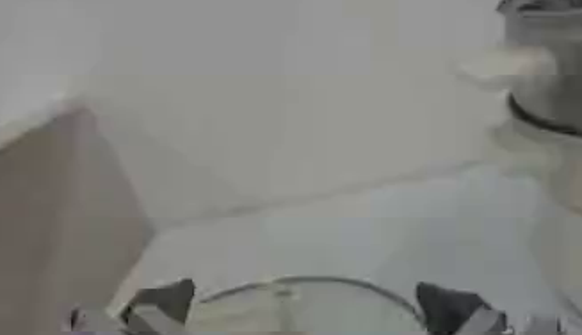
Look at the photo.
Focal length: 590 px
how far away is pixel [495, 223] from pixel [371, 245]
1: 12 cm
2: 6 cm
1
What distance separates pixel [541, 16] from the camera?
1: 34 cm
2: 22 cm
1
the depth at pixel [130, 175]?
1: 80 cm
2: 143 cm
3: 256 cm
4: 45 cm
1
Does the gap between the lens and pixel [371, 245] exceed 100 cm?
1: Yes
2: No
2
Give me the difference in range between pixel [444, 111] and pixel [565, 8], the first being farther.
1: 8 cm
2: 14 cm
3: 42 cm
4: 24 cm
4
How far apart, point to point, are pixel [130, 175] and pixel [355, 261]?
1: 51 cm
2: 36 cm
2
